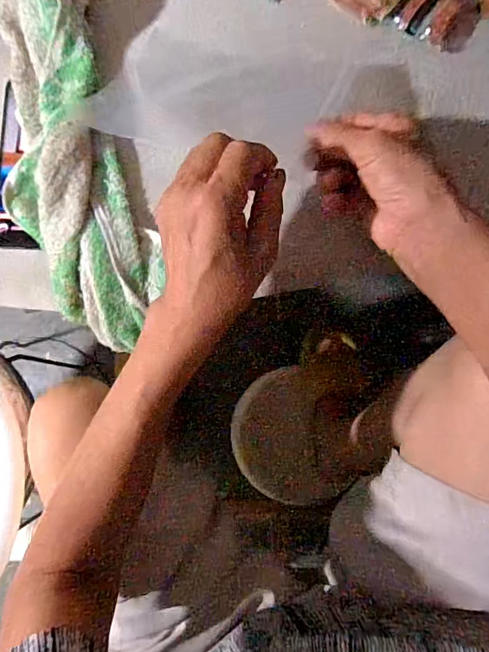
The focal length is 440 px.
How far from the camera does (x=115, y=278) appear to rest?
0.352 m

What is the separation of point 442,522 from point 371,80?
374mm

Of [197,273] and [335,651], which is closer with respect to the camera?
[197,273]

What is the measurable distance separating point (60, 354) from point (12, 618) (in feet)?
2.062

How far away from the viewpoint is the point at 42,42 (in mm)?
375

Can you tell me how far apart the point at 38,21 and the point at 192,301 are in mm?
307

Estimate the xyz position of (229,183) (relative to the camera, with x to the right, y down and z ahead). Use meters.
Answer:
(-0.009, -0.081, 0.247)

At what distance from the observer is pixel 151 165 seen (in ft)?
1.241

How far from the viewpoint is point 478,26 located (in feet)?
1.244

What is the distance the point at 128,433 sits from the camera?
0.924 ft

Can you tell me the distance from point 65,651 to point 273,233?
0.270m

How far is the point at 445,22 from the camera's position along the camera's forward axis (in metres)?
0.370

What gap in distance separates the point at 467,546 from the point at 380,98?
1.218ft

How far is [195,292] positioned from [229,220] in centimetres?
4.8

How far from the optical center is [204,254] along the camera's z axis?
0.837ft

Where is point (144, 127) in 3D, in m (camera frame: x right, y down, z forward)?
(-0.090, -0.175, 0.383)

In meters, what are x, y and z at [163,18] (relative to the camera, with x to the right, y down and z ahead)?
(-0.074, -0.275, 0.393)

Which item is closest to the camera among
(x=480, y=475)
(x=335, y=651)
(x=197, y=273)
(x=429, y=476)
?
(x=197, y=273)

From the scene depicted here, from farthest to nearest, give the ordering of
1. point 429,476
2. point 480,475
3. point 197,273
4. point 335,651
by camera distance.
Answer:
point 429,476 → point 480,475 → point 335,651 → point 197,273

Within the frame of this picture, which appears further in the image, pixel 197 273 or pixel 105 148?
pixel 105 148

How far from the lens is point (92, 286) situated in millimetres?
356

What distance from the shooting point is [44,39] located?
14.69 inches

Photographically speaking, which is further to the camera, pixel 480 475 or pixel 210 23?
pixel 210 23
